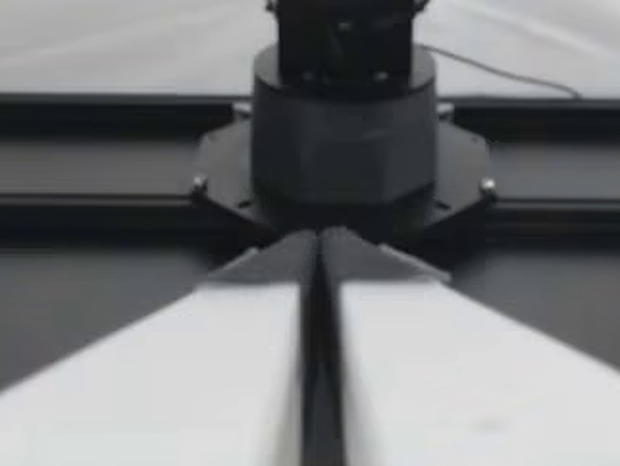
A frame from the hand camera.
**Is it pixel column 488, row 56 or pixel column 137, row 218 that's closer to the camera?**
Pixel column 137, row 218 is closer.

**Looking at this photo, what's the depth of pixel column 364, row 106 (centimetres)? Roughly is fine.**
71 centimetres.

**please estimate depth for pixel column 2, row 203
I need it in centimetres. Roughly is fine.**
Around 78 centimetres.

